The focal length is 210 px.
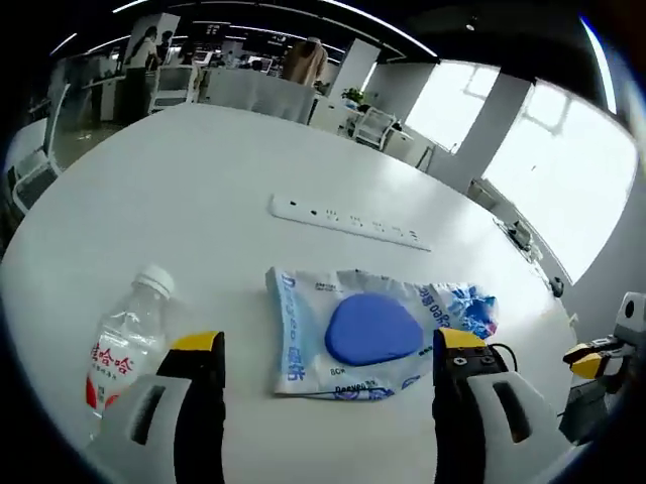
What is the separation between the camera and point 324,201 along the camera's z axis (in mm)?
344

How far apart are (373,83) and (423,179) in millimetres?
5696

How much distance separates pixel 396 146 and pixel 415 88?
2.069 m

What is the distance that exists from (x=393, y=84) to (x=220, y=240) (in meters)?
5.947

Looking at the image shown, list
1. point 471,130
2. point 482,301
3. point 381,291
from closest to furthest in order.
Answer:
point 381,291
point 482,301
point 471,130

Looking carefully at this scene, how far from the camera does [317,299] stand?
188mm

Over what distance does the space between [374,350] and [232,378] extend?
121mm

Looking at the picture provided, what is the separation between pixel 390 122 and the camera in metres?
2.744

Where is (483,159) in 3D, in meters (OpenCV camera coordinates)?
(1.987, -1.026, 2.060)

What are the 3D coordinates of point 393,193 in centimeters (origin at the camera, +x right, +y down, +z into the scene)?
(16.0, -11.7, 50.8)

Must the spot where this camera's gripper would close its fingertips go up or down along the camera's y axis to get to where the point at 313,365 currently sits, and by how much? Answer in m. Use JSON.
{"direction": "down", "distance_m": 0.045}

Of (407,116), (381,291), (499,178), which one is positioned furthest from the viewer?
(407,116)

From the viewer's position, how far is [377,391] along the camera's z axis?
5.57 inches

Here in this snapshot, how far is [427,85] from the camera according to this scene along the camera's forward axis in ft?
10.162

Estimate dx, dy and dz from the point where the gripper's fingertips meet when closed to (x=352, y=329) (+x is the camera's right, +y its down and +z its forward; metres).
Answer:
(0.023, 0.029, 0.052)

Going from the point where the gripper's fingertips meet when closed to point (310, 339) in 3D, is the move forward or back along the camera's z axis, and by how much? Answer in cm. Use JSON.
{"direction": "forward", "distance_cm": 3.3}

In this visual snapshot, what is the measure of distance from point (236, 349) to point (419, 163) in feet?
11.041

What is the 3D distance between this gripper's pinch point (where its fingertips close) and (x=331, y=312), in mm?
63

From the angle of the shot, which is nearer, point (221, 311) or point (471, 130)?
point (221, 311)

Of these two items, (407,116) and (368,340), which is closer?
(368,340)

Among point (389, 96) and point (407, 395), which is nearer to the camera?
point (407, 395)

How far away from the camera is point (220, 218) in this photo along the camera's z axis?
230mm

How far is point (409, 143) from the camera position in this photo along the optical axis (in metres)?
2.951

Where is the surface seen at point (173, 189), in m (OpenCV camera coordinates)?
(-0.214, -0.070, 0.229)

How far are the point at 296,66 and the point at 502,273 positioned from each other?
8.284 ft

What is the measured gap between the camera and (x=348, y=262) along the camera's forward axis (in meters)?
0.259

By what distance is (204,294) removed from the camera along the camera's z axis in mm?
157
